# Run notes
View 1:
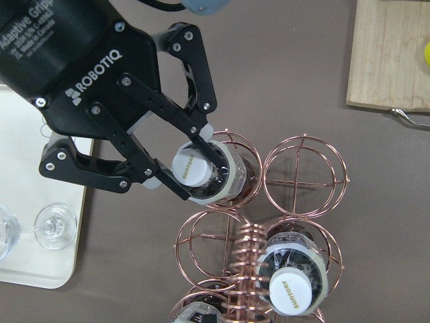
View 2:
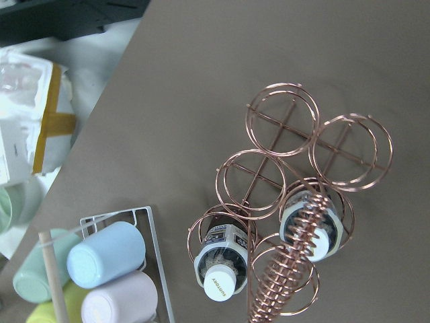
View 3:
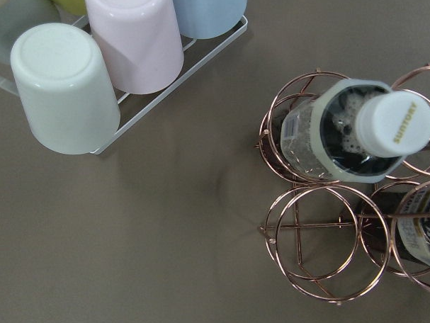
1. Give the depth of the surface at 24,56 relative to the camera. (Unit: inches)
8.7
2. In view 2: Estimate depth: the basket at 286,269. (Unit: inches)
11.8
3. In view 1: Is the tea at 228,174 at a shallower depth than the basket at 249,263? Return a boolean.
True
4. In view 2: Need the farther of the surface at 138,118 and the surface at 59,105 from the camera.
surface at 59,105
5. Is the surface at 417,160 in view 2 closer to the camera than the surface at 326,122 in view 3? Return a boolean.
False
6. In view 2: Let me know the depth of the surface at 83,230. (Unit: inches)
21.1
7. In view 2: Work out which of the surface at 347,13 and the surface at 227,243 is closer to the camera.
surface at 227,243
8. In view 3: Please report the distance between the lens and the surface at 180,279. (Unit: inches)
14.0
